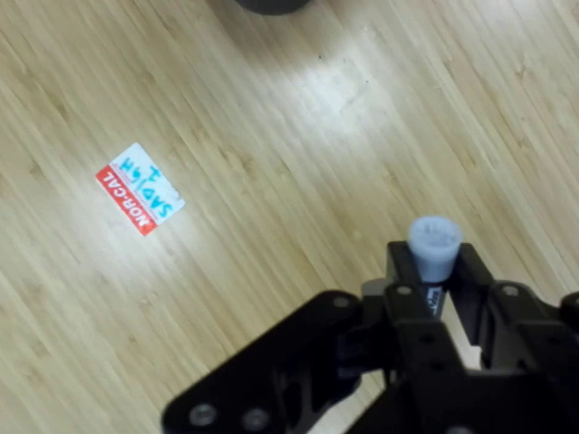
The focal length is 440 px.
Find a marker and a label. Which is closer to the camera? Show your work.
Marker: at (433, 246), depth ≈ 15.7 cm
Label: at (140, 188), depth ≈ 29.0 cm
Compare the depths: 15.7 < 29.0
Closer: marker
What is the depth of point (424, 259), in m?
0.158
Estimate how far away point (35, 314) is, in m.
0.301
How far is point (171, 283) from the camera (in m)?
0.297
